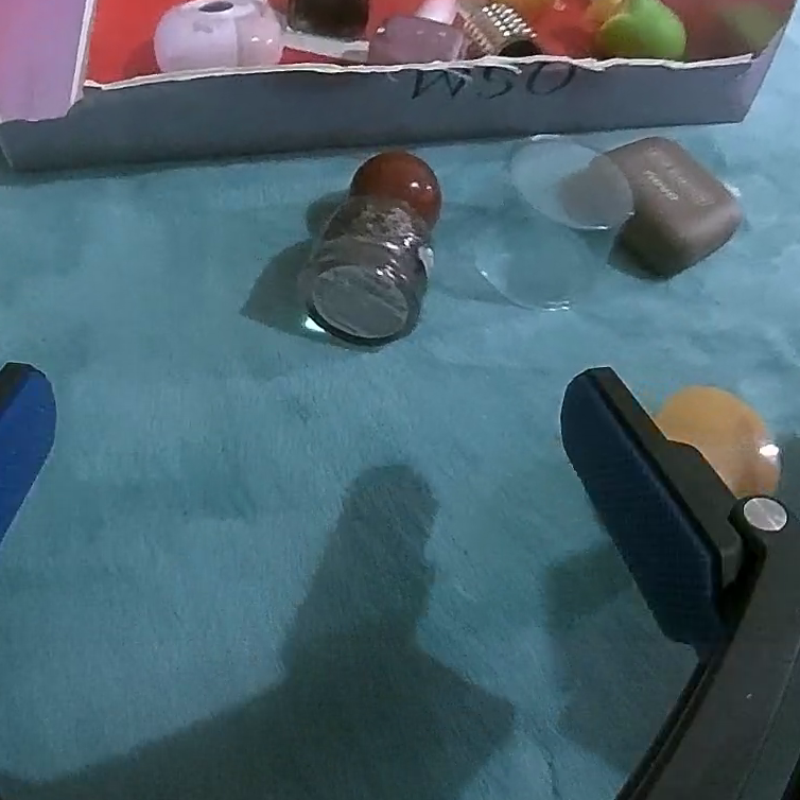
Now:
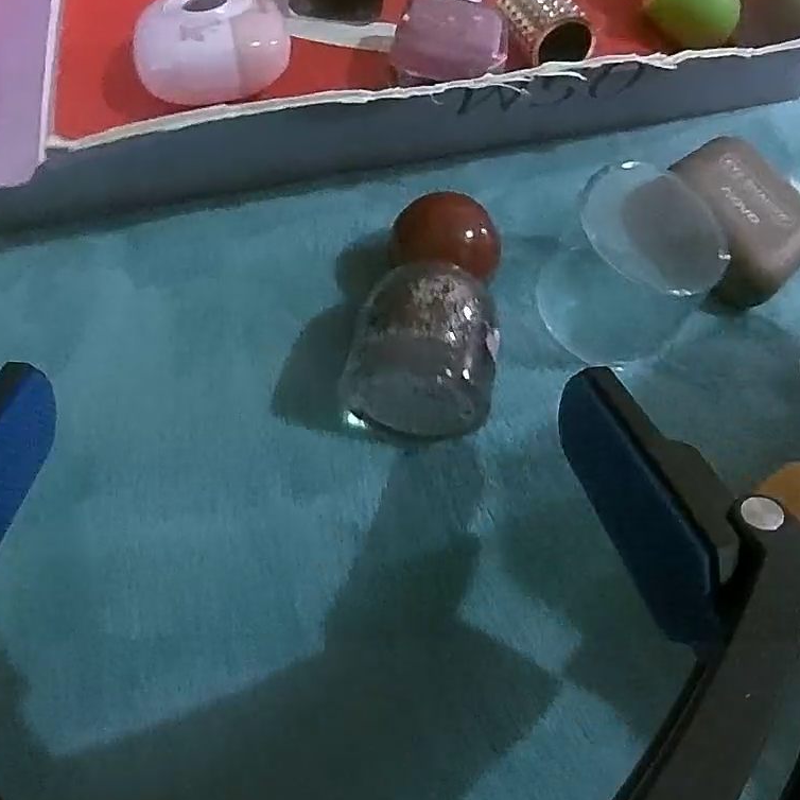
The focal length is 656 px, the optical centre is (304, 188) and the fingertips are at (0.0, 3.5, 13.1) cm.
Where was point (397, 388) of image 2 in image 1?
[343, 281]
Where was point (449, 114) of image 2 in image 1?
[405, 96]
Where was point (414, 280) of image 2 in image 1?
[363, 205]
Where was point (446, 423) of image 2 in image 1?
[384, 321]
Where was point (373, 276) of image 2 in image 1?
[331, 212]
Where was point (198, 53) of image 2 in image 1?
[207, 42]
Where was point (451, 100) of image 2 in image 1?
[405, 80]
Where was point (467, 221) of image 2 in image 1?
[414, 175]
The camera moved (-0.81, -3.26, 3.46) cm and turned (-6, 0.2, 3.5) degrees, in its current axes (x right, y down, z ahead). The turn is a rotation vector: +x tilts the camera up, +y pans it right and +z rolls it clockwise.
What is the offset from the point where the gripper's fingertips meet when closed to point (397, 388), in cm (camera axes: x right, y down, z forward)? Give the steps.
Same point in image 1: (343, 281)
Lens distortion: small
With the camera's turn undone = (343, 281) rotated by (6, -0.2, -3.5) degrees = (344, 209)
Shift in y = 209 - 388 = -179 px
Pixels from centre = 209 - 188 = 21 px
Depth = (focal length * move down - pixels from centre * move ahead) / shift = (656 * (-3.26) - 21 * 3.46) / (-179) = (-2138.56 - 72.66) / (-179) = -2211.22 / (-179) = 12.4 cm
Right of the camera ~ 1.8 cm
Down from the camera ~ 3.9 cm
Offset = (right, down, depth) - fingertips = (1.8, 3.9, 12.4) - (0.0, 3.5, 13.1) = (1.8, 0.4, -0.7) cm
If I closed now, would that point be between the fingertips? yes
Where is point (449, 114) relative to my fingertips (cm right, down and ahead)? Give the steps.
Same point in image 1: (405, 96)
Lens distortion: small
With the camera's turn undone = (405, 96) rotated by (6, -0.2, -3.5) degrees = (397, 19)
Shift in y = 19 - 114 = -95 px
Pixels from centre = 19 - 188 = -169 px
Depth = (focal length * move down - pixels from centre * move ahead) / shift = (656 * (-3.26) - (-169) * 3.46) / (-95) = (-2138.56 - (-584.74)) / (-95) = -1553.82 / (-95) = 16.4 cm
Right of the camera = (x - centre x) * depth / focal length = (449 - 304) * 16.4 / 656 = 3.6 cm
Down from the camera = (y - centre y) * depth / focal length = (114 - 188) * 16.4 / 656 = -1.8 cm
Offset = (right, down, depth) - fingertips = (3.6, -1.8, 16.4) - (0.0, 3.5, 13.1) = (3.6, -5.3, 3.3) cm
If I closed now, would that point be between the fingertips? no
